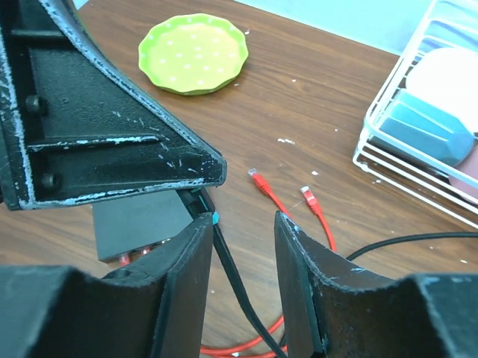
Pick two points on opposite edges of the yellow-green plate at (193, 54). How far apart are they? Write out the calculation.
Real size ≈ 19.3 cm
Edge pixels: (139, 59), (247, 50)
Size in the image = sqrt((247 - 139)^2 + (59 - 50)^2) = 108 px
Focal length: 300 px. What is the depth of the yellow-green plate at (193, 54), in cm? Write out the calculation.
Depth = focal length * real size / size in the image = 300 * 19.3 / 108 = 53.6 cm
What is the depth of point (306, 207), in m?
0.425
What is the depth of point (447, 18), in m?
0.470
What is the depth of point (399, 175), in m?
0.446
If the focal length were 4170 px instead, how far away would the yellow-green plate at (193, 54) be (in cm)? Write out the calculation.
Depth = focal length * real size / size in the image = 4170 * 19.3 / 108 = 745.2 cm
